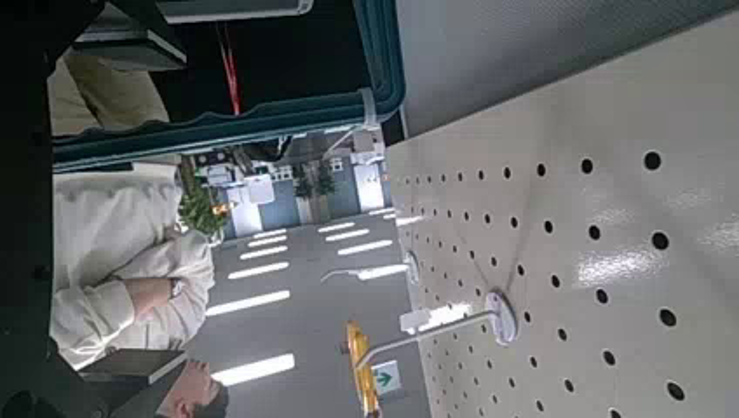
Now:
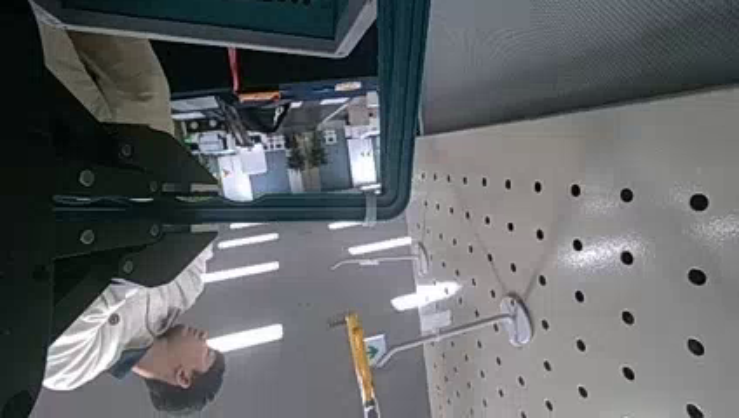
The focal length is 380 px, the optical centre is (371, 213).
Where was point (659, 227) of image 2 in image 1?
[620, 194]
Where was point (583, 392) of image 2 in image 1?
[569, 386]
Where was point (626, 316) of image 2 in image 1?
[600, 294]
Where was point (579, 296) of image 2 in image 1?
[555, 282]
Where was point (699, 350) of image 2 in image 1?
[671, 321]
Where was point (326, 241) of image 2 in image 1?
[334, 265]
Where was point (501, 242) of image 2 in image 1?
[480, 237]
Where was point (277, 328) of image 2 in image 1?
[289, 357]
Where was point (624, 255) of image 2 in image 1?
[591, 229]
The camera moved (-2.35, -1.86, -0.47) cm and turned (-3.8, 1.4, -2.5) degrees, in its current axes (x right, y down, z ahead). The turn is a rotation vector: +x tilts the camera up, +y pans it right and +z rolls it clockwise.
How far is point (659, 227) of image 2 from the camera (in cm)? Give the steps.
Match in image 1: (620, 194)
Lens distortion: small
Corrected for the turn = (620, 194) rotated by (3.8, -1.4, 2.5) degrees = (609, 180)
Shift in x = 609 - 659 = -50 px
Pixels from centre = 609 - 371 = 238 px
Depth = (focal length * move right - pixels from centre * move ahead) / shift = (380 * (-2.35) - 238 * (-0.47)) / (-50) = (-893 - (-111.86)) / (-50) = -781.14 / (-50) = 15.6 cm
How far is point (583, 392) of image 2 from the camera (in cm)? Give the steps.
Match in image 1: (569, 386)
Lens distortion: small
Corrected for the turn = (569, 386) rotated by (3.8, -1.4, 2.5) degrees = (545, 362)
Shift in x = 545 - 583 = -38 px
Pixels from centre = 545 - 371 = 174 px
Depth = (focal length * move right - pixels from centre * move ahead) / shift = (380 * (-2.35) - 174 * (-0.47)) / (-38) = (-893 - (-81.78)) / (-38) = -811.22 / (-38) = 21.3 cm
